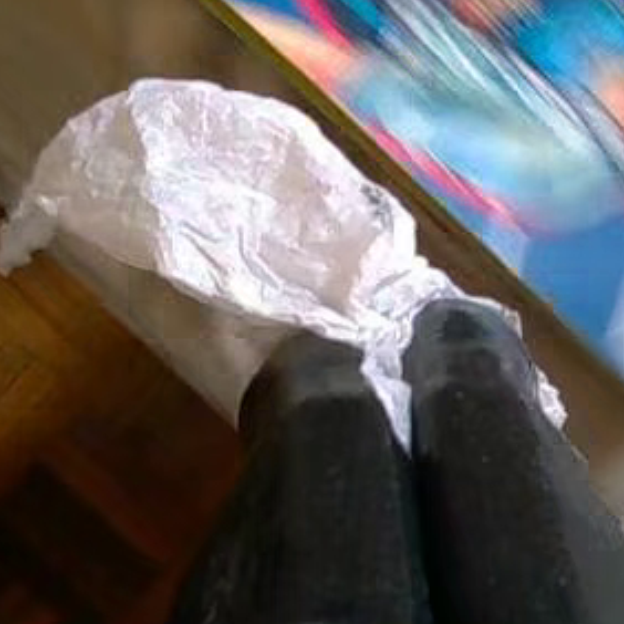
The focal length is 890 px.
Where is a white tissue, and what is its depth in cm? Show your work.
Location: (206, 186)
Edge pixels: (48, 146), (422, 308)
Size in the image = sqrt((422 - 48)^2 + (308 - 146)^2) = 408 px
True size: about 4.8 cm
Depth = focal length * true size / size in the image = 890 * 4.8 / 408 = 10.5 cm
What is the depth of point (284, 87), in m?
0.208
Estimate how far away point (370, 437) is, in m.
0.066
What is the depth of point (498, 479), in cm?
6.3
